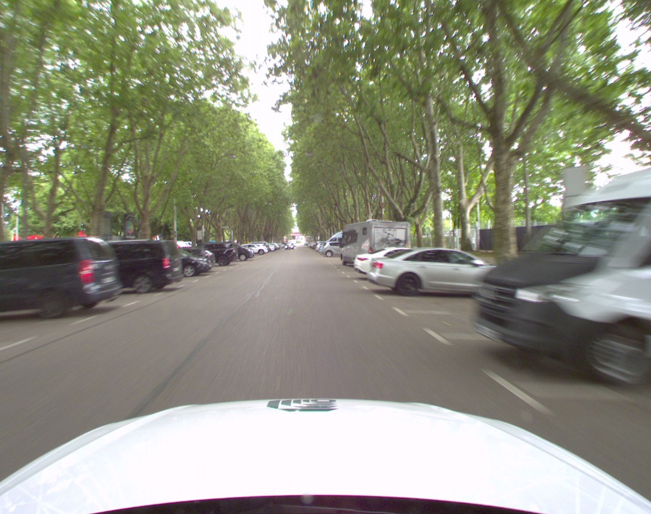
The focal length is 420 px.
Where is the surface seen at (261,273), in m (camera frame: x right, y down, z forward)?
(-3.34, 0.84, 21.46)

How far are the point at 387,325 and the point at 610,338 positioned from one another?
3.55m

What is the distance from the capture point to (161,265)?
14.5 meters

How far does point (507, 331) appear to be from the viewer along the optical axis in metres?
5.29

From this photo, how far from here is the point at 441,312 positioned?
31.1 feet

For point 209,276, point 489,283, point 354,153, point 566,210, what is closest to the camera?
point 489,283

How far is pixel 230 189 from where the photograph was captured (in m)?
47.7

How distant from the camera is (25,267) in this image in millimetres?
9317

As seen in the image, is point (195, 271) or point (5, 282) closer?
point (5, 282)

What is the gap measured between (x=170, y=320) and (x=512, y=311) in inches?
253

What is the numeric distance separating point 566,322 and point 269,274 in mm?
17425

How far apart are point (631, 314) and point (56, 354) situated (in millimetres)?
7476

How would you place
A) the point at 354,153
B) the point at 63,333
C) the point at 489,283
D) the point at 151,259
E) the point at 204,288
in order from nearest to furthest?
the point at 489,283, the point at 63,333, the point at 151,259, the point at 204,288, the point at 354,153

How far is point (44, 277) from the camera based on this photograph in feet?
30.7

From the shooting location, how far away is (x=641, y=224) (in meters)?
4.91

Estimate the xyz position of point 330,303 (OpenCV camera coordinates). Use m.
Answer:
(0.09, 1.14, 10.63)

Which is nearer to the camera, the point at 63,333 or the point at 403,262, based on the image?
the point at 63,333

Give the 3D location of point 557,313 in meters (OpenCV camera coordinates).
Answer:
(2.49, 0.60, 4.81)

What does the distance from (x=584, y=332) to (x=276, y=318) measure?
5.34 m

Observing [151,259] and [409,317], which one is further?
[151,259]

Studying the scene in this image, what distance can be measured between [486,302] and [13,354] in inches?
270

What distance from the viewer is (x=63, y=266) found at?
946cm

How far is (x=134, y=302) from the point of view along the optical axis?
12.0 m
